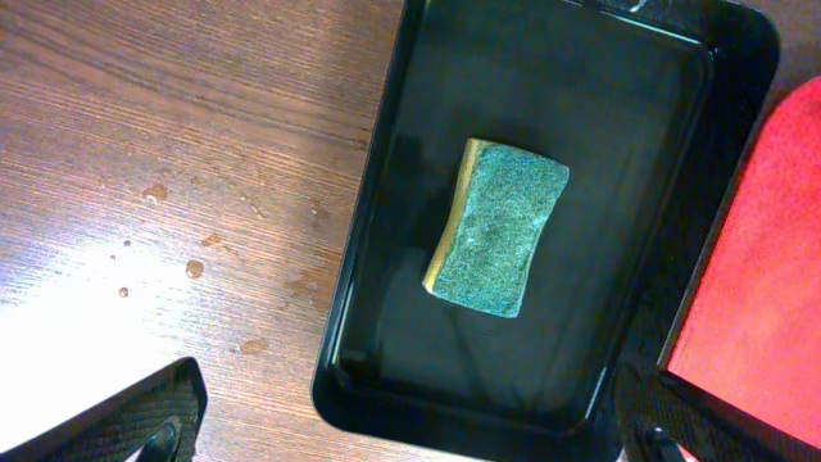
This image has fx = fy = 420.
How much approach distance remains between the fingertips and the black tray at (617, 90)? Round it. Tell me briefly. -> Around 7 inches forward.
How far are the gripper fingertips from the green sponge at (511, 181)? Round it. Tell me briefly. -> 6 inches.
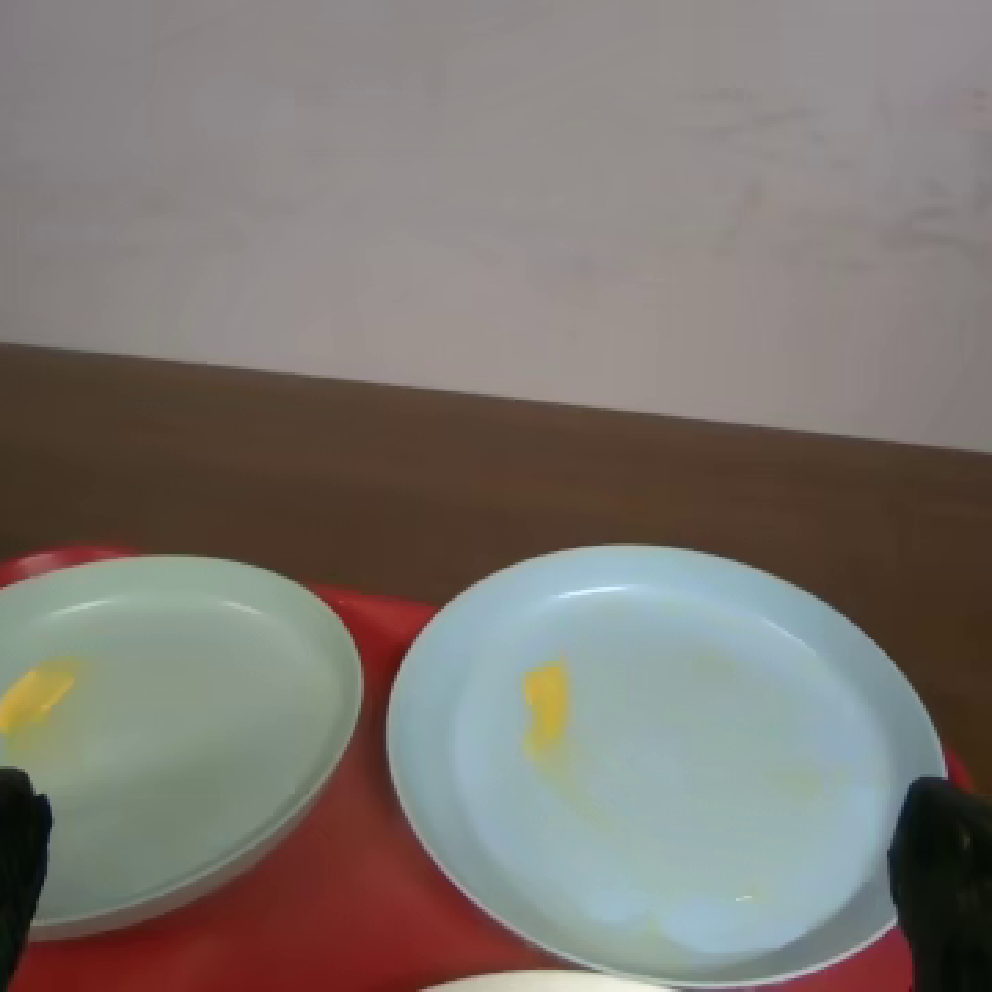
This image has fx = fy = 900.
How much approach distance remains between the fingertips and the tray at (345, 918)? Round it. Tell me briefly. -> Around 5 inches forward.
How far are the gripper fingertips from the white plate at (180, 759)? Round it. Tell me briefly. -> 10 inches.
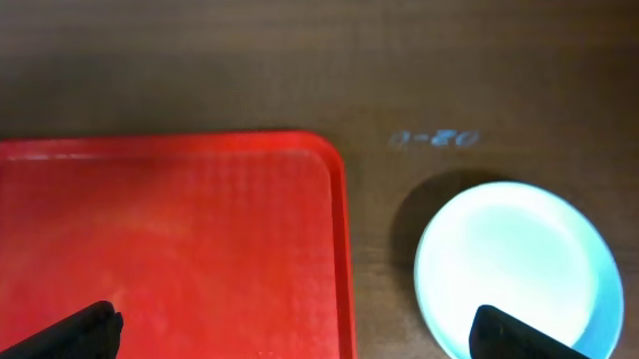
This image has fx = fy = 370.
How much approach distance remains between the fingertips and the white plate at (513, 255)? Round it. Tell me briefly. -> Around 9 inches forward.
How far are the gripper fingertips from the tray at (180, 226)? Round it. Tell me briefly. -> 12 inches.
